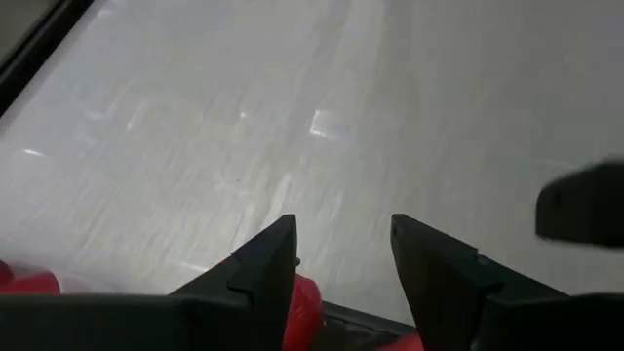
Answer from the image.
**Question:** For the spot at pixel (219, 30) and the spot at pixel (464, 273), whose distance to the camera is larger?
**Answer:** The spot at pixel (219, 30)

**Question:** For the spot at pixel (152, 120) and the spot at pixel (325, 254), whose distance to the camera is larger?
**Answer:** The spot at pixel (152, 120)

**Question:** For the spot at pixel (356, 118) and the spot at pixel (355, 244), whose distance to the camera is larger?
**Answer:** The spot at pixel (356, 118)

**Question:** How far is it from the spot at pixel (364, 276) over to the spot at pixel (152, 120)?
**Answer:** ~10.3 inches

